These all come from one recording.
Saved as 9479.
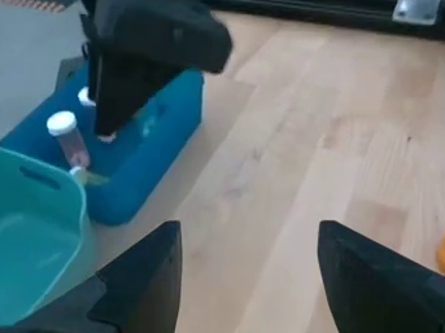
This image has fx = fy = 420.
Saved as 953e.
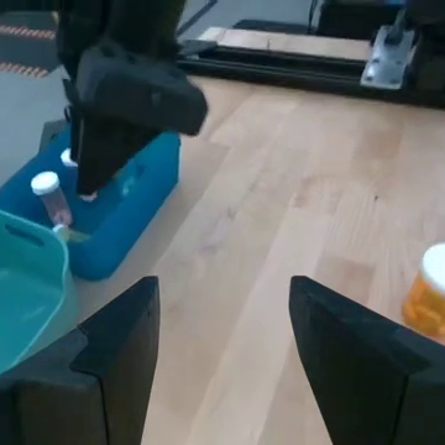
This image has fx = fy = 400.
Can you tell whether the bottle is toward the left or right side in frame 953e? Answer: left
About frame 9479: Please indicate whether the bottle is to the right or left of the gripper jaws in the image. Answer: left
